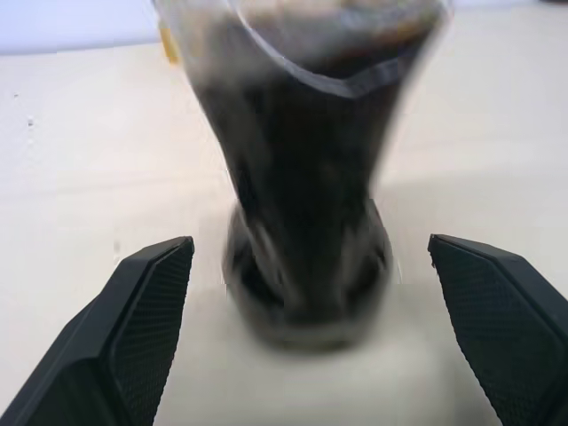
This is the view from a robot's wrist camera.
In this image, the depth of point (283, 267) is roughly 7.9 centimetres.
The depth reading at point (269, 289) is 8.5 centimetres.
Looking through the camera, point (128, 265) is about 7.5 centimetres away.
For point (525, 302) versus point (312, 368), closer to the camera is point (525, 302).
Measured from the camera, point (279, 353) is 9.1 centimetres away.
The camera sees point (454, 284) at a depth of 8.8 centimetres.
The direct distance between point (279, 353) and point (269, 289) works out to 1.9 centimetres.
